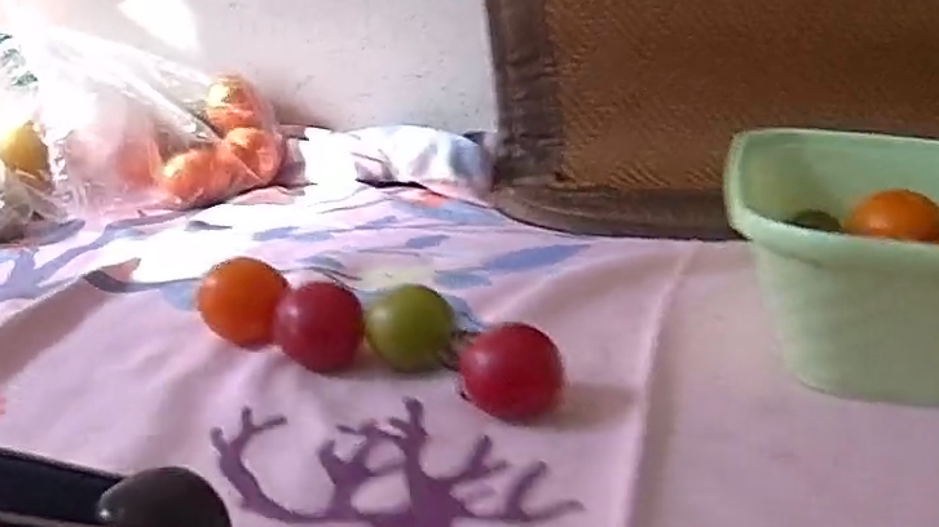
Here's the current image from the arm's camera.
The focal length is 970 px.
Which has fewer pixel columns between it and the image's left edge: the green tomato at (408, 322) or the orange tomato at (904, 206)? The green tomato
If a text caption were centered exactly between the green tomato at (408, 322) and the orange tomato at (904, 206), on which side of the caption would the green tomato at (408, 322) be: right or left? Left
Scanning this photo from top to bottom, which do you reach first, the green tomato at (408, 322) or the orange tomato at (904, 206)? The orange tomato
